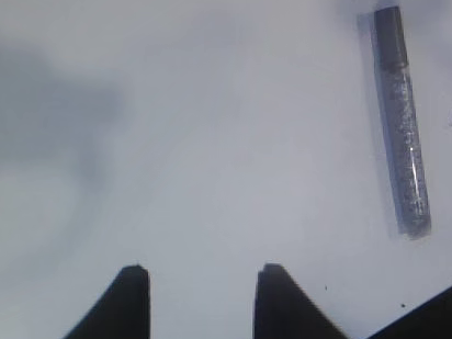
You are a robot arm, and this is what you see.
Q: How long is it, the silver glitter glue tube at (x=396, y=85)? I need it in cm. Format: JSON
A: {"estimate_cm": 12.6}
Q: Distance of the silver glitter glue tube at (x=396, y=85) from the lens? I need it in cm. Format: JSON
A: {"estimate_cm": 29.0}
